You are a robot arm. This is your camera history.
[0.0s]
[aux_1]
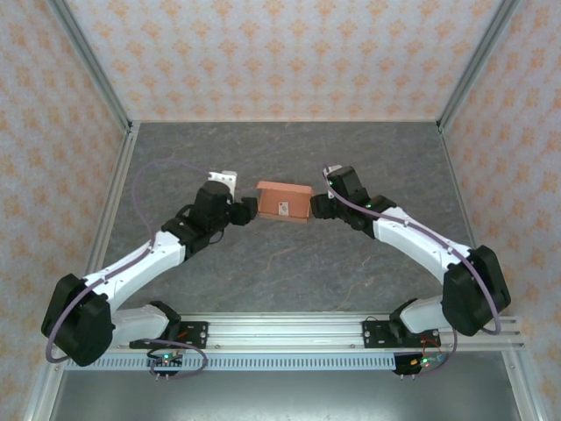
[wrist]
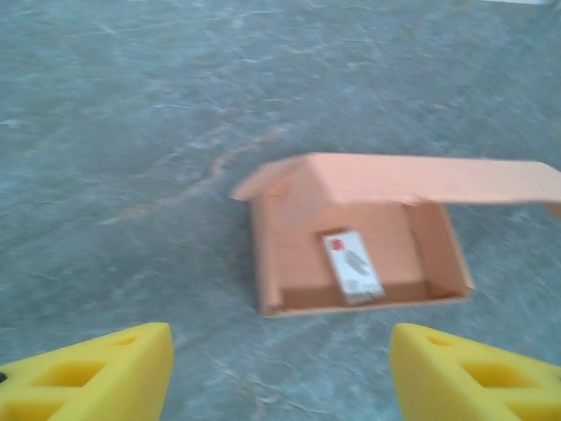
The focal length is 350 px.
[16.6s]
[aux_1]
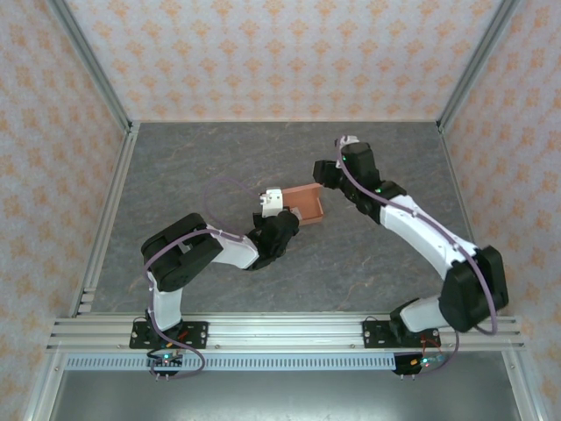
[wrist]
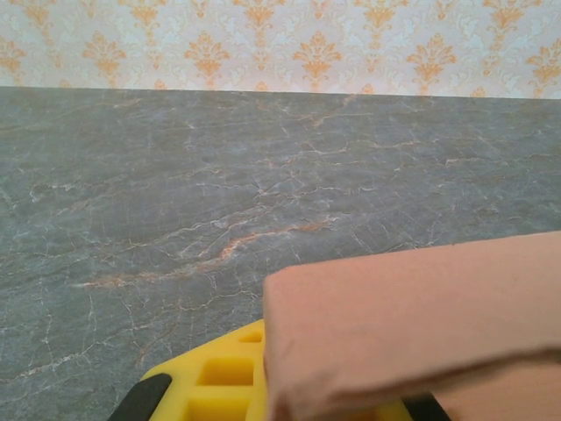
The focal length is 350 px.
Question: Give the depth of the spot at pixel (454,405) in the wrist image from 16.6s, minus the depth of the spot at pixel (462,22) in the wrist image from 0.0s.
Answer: -36.3 cm.

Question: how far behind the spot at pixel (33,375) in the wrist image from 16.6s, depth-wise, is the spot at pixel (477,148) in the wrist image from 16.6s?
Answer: 15.9 cm.

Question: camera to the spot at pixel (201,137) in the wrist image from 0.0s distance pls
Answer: 30.8 cm.

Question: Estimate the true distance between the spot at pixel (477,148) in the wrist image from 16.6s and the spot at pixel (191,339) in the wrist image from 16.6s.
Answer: 31.0 cm.

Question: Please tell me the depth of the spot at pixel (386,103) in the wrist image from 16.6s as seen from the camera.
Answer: 41.1 cm.

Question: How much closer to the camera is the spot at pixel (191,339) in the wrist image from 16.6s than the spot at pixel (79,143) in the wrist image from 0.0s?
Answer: 9.1 cm.

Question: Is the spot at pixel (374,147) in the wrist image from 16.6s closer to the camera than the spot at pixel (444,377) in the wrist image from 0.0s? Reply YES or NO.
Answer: NO.

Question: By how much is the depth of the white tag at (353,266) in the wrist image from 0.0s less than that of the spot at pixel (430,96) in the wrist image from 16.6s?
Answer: 16.4 cm.

